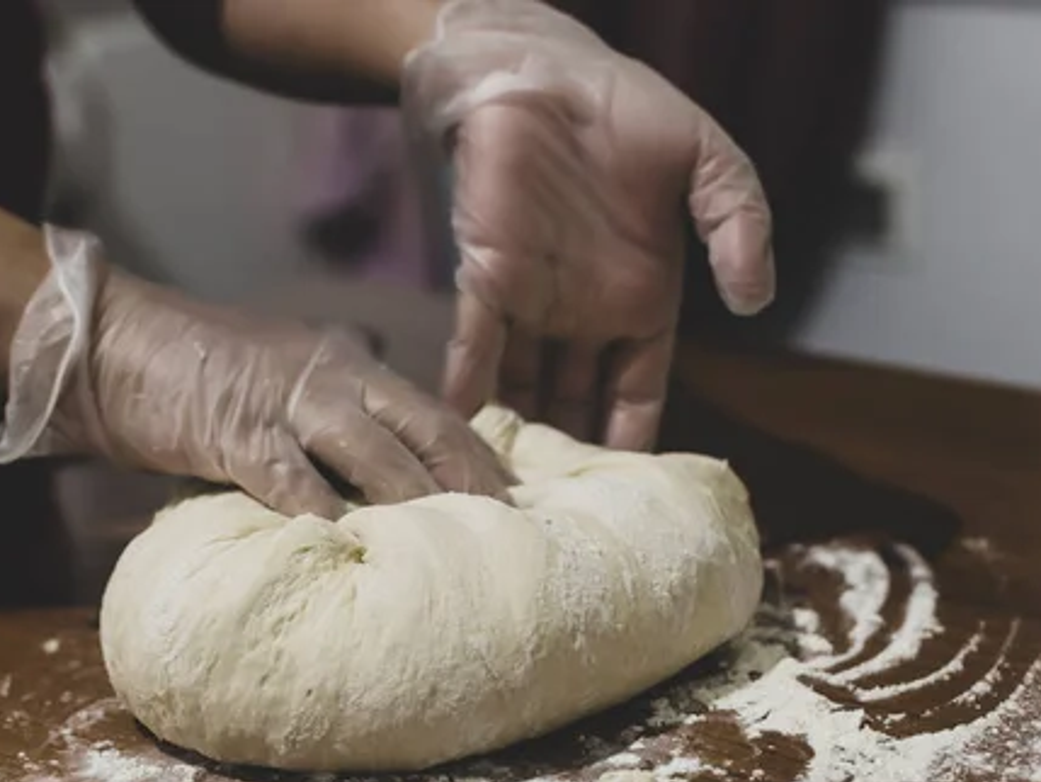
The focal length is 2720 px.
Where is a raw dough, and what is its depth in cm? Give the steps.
Pixel: (428, 610)
Endpoints: (107, 669), (758, 547)
Size in pixels = sqrt((758 - 107)^2 + (669 - 547)^2) = 662 px
Physical size ≈ 23.7 cm
Depth = focal length * physical size / size in pixels = 2720 * 23.7 / 662 = 97.4 cm
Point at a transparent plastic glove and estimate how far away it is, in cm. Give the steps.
Pixel: (222, 394)
Endpoints: (18, 341), (503, 472)
Size in pixels = sqrt((503 - 18)^2 + (472 - 341)^2) = 502 px
Physical size ≈ 19.5 cm
Depth = focal length * physical size / size in pixels = 2720 * 19.5 / 502 = 105.7 cm
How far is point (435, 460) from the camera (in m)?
1.042
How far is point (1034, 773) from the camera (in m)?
0.957
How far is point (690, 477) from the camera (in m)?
1.052
